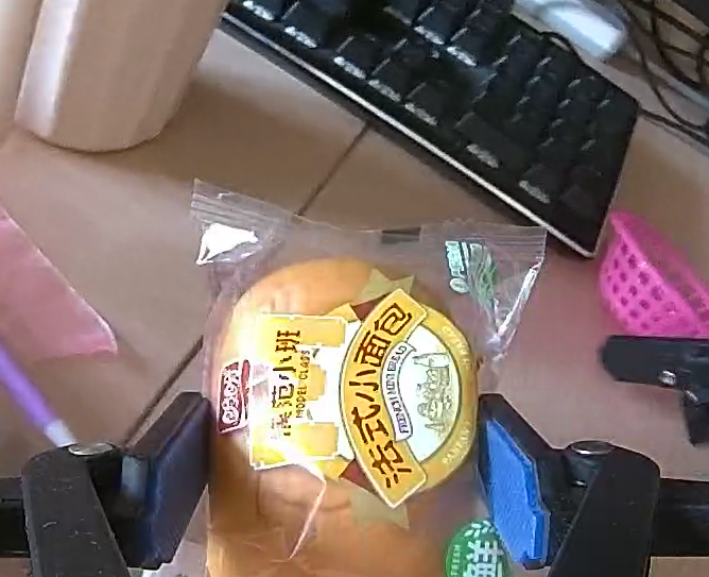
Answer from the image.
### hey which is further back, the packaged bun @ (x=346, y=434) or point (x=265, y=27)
Point (x=265, y=27).

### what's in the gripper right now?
a bread bun in clear plastic packaging

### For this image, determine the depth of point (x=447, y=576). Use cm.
Approx. 13 centimeters.

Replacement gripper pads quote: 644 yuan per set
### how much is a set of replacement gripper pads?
644 yuan

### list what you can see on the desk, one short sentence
There's a packaged bun, a black keyboard, a pink perforated basket, a pale cup-like container, a purple stick-like item, a pink sheet and some cables.

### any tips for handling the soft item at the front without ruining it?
grip lightly so it doesn't get squashed

